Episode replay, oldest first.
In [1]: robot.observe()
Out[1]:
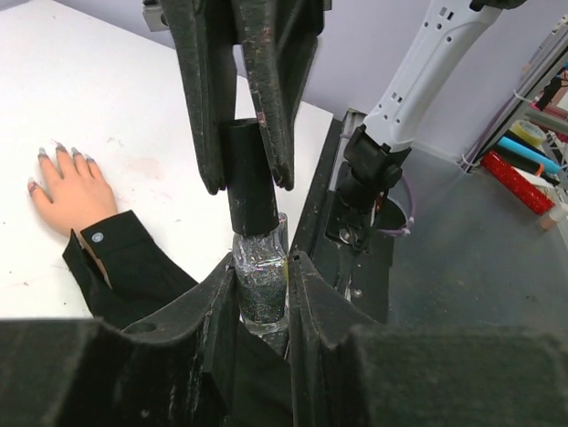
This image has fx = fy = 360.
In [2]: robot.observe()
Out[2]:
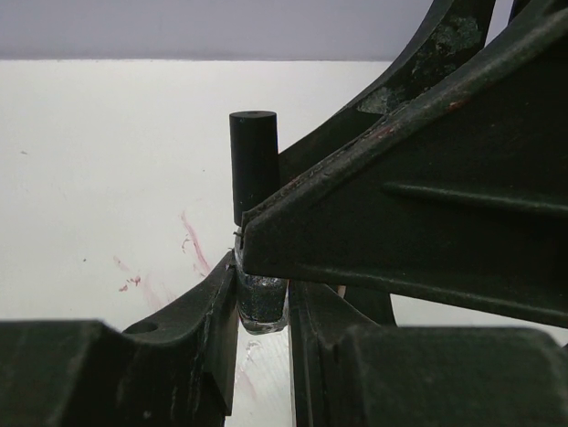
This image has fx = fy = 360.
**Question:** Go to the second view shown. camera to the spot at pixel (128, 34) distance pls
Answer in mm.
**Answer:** 605 millimeters

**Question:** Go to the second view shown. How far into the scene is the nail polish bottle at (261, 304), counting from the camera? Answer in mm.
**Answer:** 116 millimeters

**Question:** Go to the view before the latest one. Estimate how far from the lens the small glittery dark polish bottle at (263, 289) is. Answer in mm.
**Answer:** 110 millimeters

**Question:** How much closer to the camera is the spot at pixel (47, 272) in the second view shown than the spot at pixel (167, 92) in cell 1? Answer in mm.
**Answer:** 315 millimeters

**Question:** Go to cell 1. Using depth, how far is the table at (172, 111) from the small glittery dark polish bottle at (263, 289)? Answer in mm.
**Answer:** 620 millimeters

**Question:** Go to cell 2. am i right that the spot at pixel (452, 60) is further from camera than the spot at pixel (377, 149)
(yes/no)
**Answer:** yes

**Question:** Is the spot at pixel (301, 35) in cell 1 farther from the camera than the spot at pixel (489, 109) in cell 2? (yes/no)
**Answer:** yes

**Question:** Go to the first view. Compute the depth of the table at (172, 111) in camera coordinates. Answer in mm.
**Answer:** 657 millimeters

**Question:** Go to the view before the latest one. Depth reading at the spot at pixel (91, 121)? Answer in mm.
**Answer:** 580 millimeters

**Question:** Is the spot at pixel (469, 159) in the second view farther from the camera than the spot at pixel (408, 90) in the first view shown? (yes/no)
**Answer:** no

